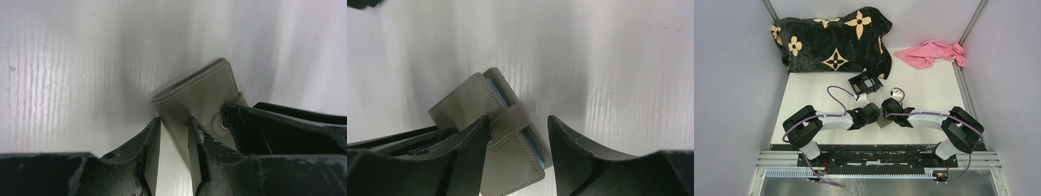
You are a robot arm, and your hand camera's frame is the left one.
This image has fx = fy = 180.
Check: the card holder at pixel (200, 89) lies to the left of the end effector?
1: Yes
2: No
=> 2: No
